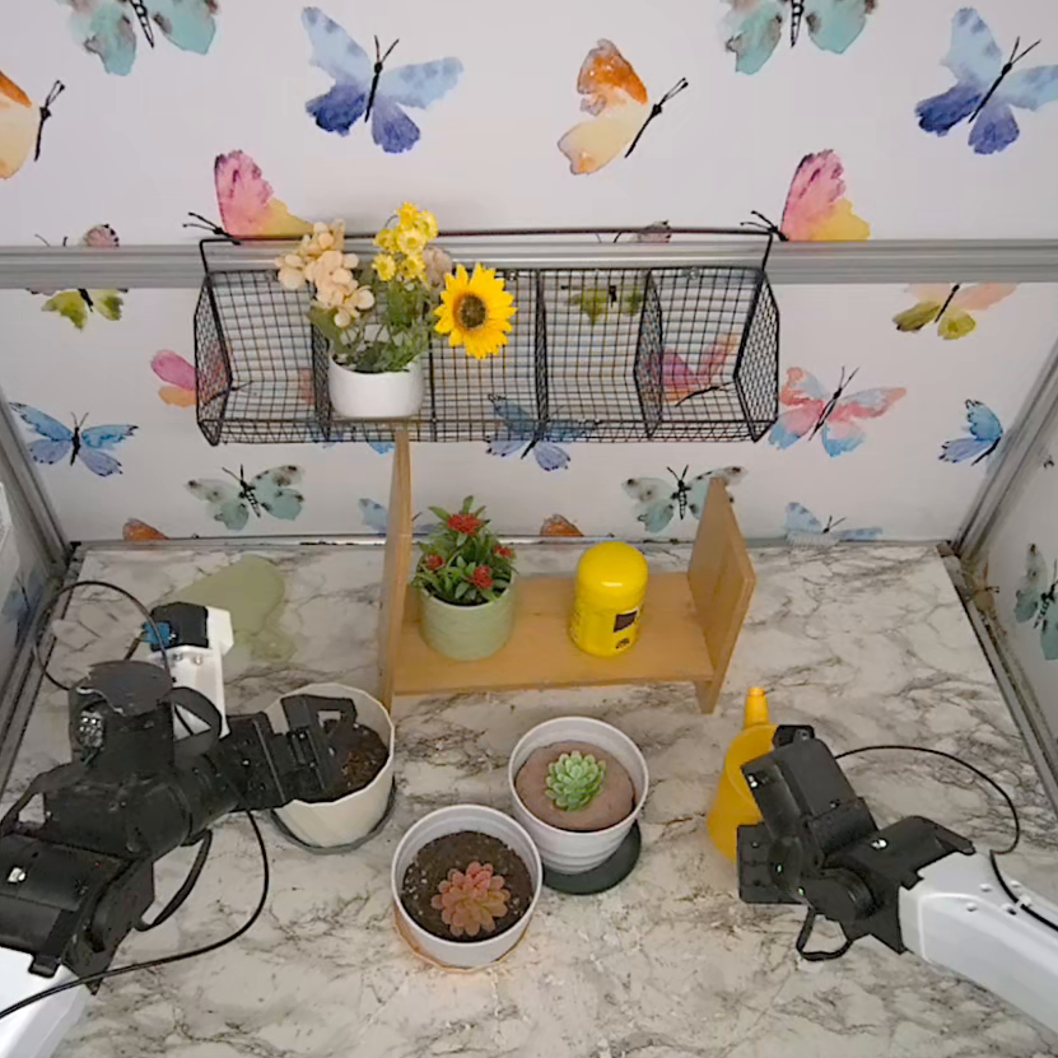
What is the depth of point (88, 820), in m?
0.53
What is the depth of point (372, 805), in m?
0.88
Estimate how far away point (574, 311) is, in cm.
97.1
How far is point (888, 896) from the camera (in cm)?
60.2
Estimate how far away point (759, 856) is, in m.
0.80
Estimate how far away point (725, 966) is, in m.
0.89
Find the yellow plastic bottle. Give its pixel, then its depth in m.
(611, 578), 0.959 m
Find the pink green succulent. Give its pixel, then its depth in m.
(469, 899), 0.824 m
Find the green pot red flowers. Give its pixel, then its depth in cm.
(465, 574), 93.8 cm
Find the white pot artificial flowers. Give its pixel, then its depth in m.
(383, 311), 0.885 m
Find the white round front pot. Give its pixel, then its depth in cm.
(467, 876), 83.4 cm
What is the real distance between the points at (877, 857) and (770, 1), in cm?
69.7
